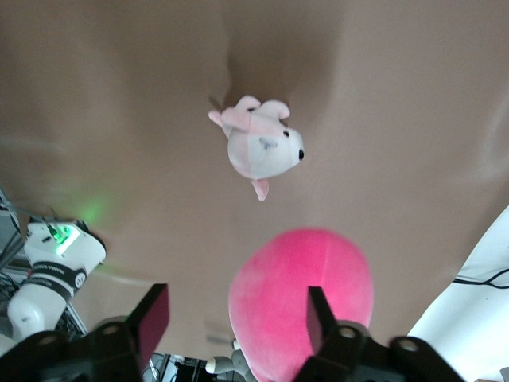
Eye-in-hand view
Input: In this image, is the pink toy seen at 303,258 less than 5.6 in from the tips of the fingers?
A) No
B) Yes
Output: B)
